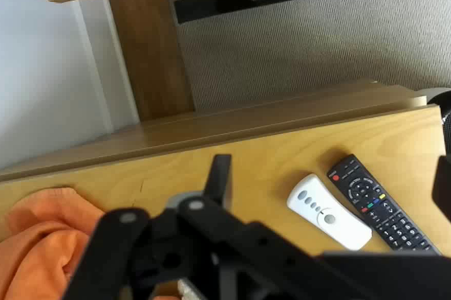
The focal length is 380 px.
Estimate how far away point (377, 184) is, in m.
0.527
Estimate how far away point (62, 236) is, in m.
0.575
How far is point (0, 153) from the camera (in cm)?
75.6
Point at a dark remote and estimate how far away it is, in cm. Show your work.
Pixel: (357, 184)
Edges: (368, 225), (395, 202)
Apparent span = √((395 − 368)² + (225 − 202)²) = 35 px
True span ≈ 5.0 cm
Depth = focal length × true span ÷ apparent span = 380 × 5.0 ÷ 35 = 54.3 cm
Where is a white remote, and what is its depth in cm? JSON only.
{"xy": [312, 201], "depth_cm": 53.7}
